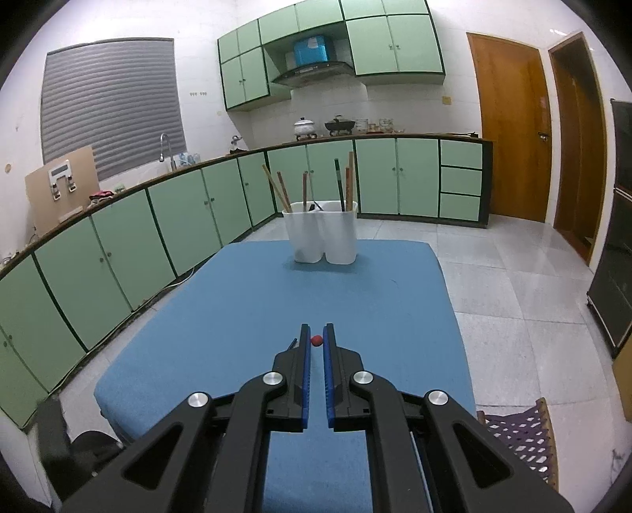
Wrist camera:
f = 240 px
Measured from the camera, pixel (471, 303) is 41.0 inches away.
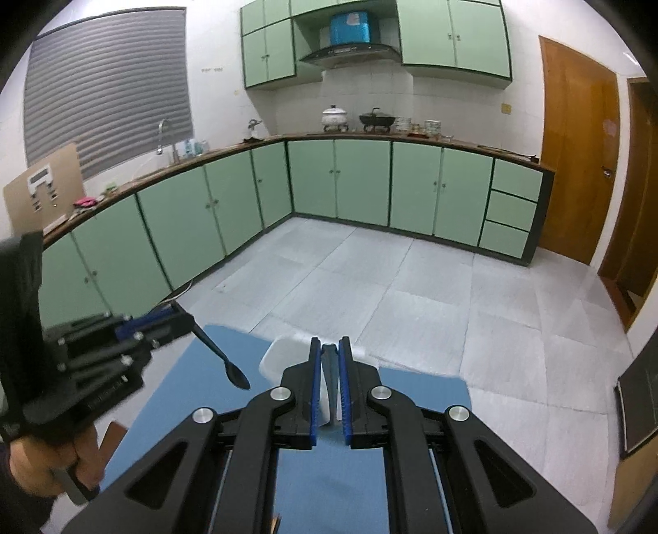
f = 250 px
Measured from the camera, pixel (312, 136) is 72.2 inches away.
